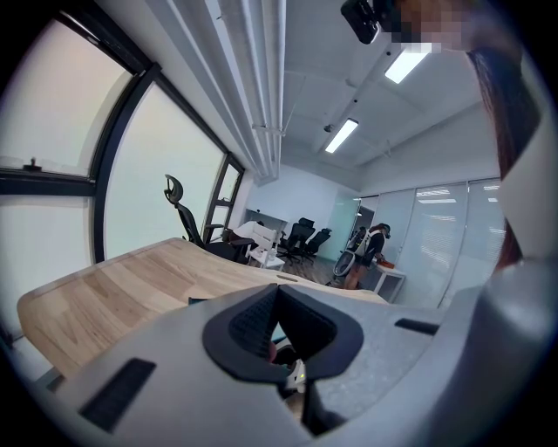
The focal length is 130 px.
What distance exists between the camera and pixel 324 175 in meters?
3.91

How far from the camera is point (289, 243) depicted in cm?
282.8

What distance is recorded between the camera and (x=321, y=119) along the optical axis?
2415 mm

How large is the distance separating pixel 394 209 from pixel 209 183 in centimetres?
376.0

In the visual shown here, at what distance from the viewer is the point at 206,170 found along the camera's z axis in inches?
66.64

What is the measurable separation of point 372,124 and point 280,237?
3.67 metres

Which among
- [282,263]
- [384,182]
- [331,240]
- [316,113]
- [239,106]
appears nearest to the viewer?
[239,106]

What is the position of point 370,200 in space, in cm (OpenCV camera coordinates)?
(272.2, -63.5, 339.7)

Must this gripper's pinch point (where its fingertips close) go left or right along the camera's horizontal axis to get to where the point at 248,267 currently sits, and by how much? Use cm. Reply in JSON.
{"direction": "left", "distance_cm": 16.2}

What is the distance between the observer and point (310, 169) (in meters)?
3.89

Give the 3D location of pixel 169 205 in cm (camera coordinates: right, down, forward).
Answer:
(-119.5, -17.8, 119.6)

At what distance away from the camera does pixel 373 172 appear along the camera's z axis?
10.946 ft

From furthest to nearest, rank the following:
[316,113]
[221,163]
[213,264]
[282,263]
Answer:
[316,113] > [221,163] > [282,263] > [213,264]

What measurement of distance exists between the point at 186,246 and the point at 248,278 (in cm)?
39.2

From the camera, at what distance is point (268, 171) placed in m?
3.44

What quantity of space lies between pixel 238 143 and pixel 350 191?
3.74 metres

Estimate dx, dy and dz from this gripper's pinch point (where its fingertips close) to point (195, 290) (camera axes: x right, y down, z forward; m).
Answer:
(-0.289, 0.180, 0.264)

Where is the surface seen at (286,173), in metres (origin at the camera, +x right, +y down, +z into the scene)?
(0.251, -1.490, 3.877)

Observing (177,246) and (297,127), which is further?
(297,127)

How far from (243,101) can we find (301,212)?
126.80 inches

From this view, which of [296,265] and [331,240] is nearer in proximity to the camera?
[296,265]

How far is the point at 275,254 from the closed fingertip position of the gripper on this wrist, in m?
1.65

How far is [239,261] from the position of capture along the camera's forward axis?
1.28 meters

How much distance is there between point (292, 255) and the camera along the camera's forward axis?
347.2 centimetres

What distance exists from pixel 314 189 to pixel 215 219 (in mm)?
2920

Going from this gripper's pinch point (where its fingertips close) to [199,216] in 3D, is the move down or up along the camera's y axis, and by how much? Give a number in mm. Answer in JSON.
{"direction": "up", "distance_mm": 144}

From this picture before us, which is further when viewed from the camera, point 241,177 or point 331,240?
point 331,240
